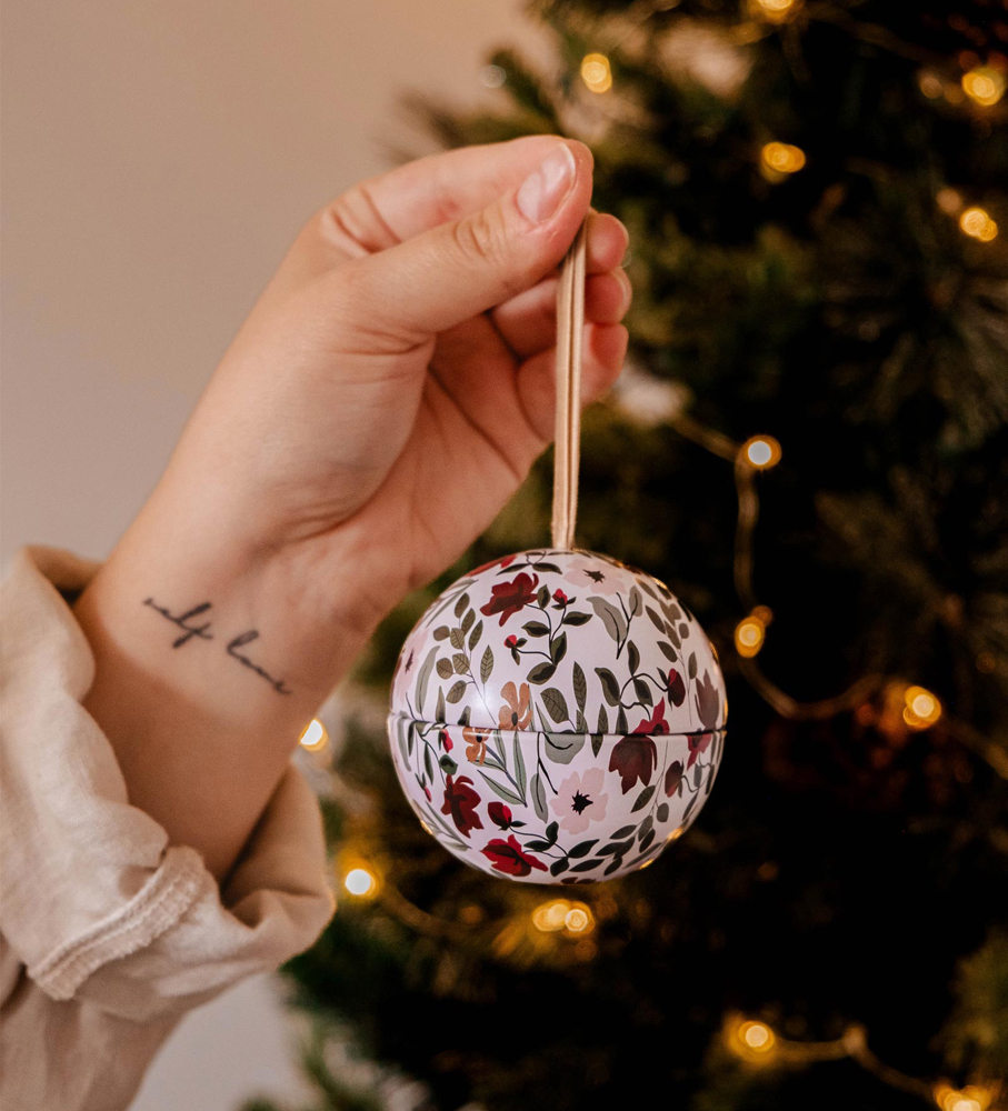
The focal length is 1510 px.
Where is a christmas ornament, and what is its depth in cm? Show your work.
Position in the image: (557, 694)
Edges: (552, 881), (584, 232)
Size in the image = √((584 − 552)² + (881 − 232)²) = 650 px
Physical size ≈ 14.6 cm
Distance = focal length × physical size ÷ size in the image = 1510 × 14.6 ÷ 650 = 33.9 cm
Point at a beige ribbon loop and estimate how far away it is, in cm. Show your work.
Position in the image: (569, 390)
Edges: (562, 546), (582, 223)
Size in the image = √((582 − 562)² + (546 − 223)²) = 324 px
Physical size ≈ 7.8 cm
Distance = focal length × physical size ÷ size in the image = 1510 × 7.8 ÷ 324 = 36.4 cm
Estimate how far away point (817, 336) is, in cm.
54.4
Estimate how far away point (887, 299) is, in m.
0.521
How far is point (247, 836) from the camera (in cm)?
44.5
